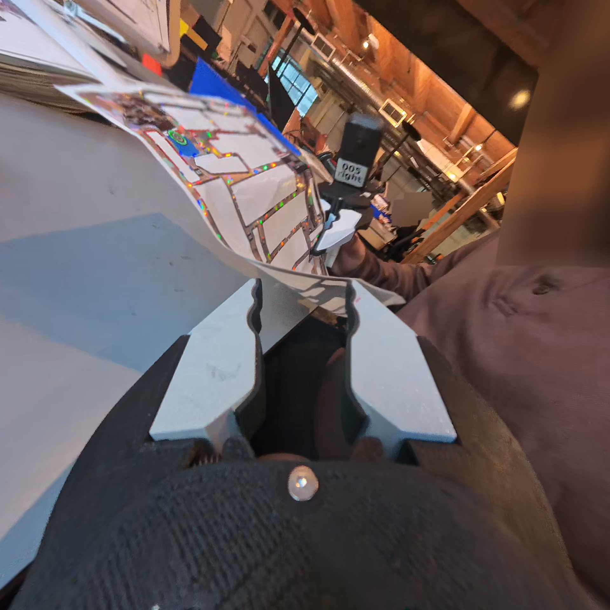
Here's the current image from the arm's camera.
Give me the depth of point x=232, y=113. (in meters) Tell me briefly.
0.171 metres, roughly.

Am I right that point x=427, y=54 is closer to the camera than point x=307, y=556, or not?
Nope

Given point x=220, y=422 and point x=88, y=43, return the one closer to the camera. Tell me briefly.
Point x=220, y=422 is in front.

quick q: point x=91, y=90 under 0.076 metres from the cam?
Nope

